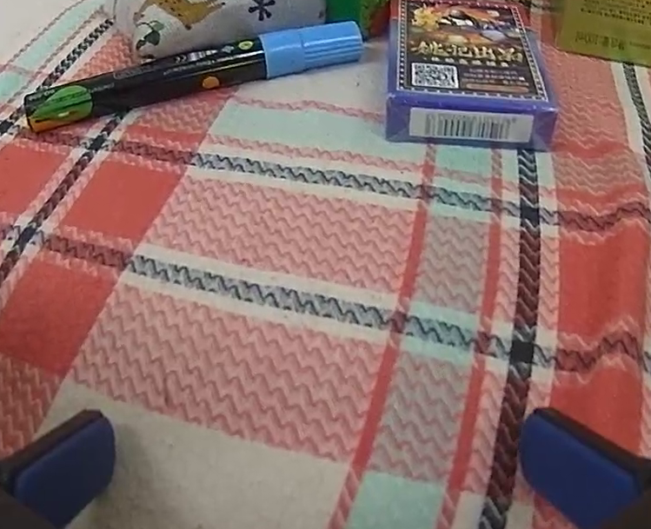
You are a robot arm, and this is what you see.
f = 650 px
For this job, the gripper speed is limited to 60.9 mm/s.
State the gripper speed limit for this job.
The gripper speed limit is 60.9 mm/s.
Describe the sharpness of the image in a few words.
Slightly soft and grainy
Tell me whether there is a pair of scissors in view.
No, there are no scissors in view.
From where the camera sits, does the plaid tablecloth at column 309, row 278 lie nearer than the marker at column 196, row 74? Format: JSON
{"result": true}
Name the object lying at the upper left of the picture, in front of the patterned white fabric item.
A marker with a blue cap
